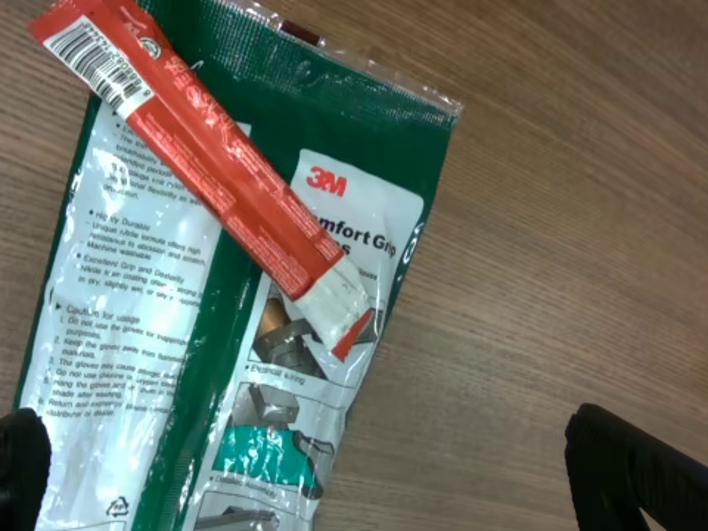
From the fingertips, the distance to the packet near [185, 376] comes to 0.097 metres.
